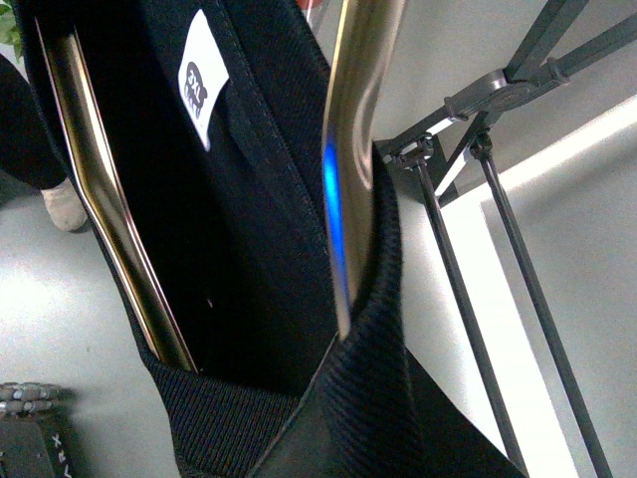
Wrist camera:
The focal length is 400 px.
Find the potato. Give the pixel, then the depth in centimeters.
No potato visible
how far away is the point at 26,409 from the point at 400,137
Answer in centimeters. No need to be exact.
105
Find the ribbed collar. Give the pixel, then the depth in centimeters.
373,329, 7 cm
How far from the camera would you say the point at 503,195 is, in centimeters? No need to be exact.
83
